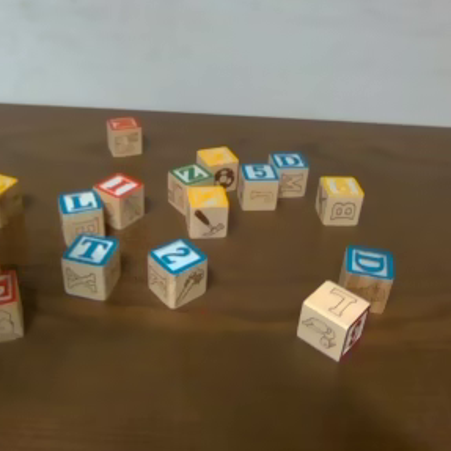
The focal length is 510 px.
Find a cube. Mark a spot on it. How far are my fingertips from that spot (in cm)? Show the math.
Where the fingertips would meet: pixel (195, 380), depth: about 9.5 cm
Cube: pixel (91, 260), depth: about 33.2 cm
Ahead = object depth - fingertip depth = 33.2 - 9.5 = 23.7 cm
Right of the fingertips: about -6.8 cm
Down from the fingertips: about 0.9 cm
Distance = sqrt(ahead^2 + right^2 + down^2) = sqrt(23.7^2 + (-6.8)^2 + 0.9^2) = 24.7 cm
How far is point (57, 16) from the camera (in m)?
0.572
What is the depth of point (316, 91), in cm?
60.5
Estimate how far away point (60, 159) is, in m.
0.512
